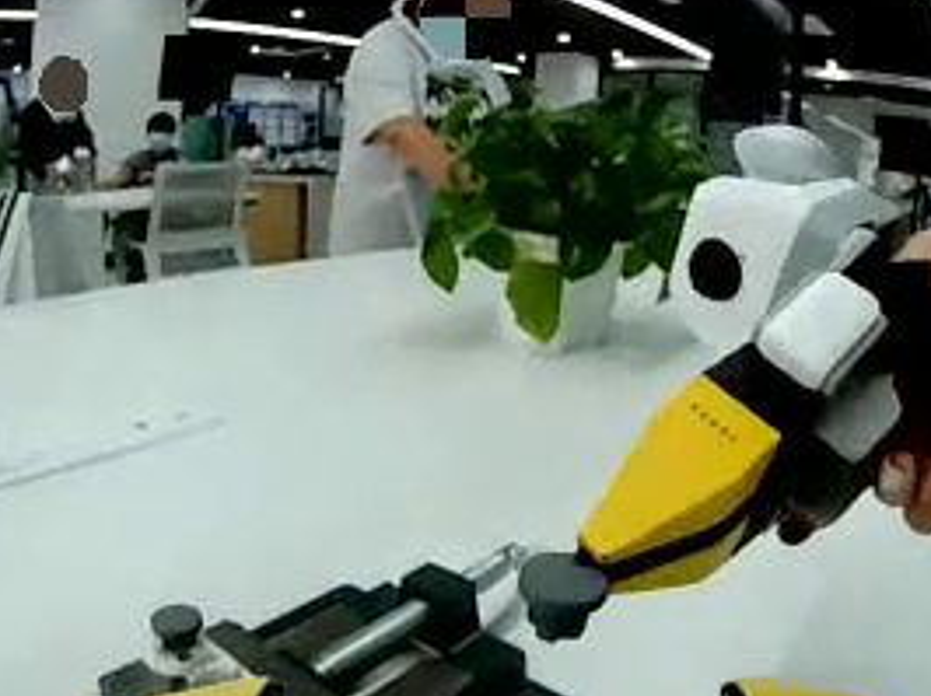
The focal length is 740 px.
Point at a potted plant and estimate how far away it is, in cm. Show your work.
Pixel: (568, 204)
Endpoints: (563, 110), (563, 344)
Span in pixels = 344 − 110 = 234 px
Actual span ≈ 25.4 cm
Distance = focal length × actual span / span in pixels = 740 × 25.4 / 234 = 80.3 cm
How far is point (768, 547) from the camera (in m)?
0.416
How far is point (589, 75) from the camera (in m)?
5.289
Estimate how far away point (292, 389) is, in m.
0.656
